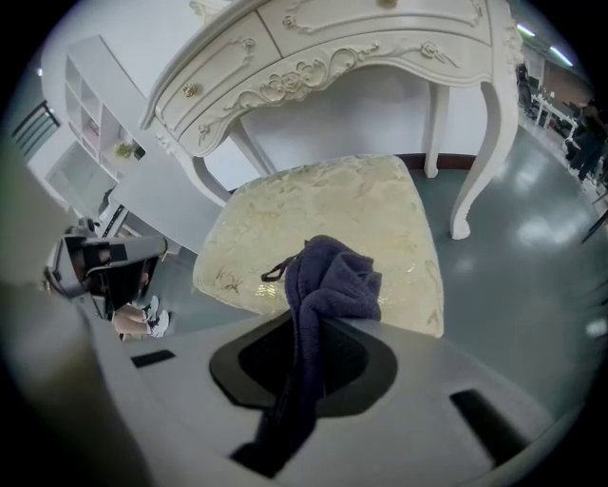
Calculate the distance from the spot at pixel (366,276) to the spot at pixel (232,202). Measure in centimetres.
I'd say 27.1 centimetres.
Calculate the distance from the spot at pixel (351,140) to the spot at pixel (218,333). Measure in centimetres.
I'd say 84.2 centimetres.
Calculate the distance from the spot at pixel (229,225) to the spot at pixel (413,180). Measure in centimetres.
I'd say 86.4 centimetres.
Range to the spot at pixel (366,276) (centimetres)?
About 10.4 centimetres from the camera.
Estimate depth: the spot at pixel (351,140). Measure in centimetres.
63.3 centimetres, roughly.
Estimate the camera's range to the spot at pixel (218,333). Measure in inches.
Close to 2.3 inches.
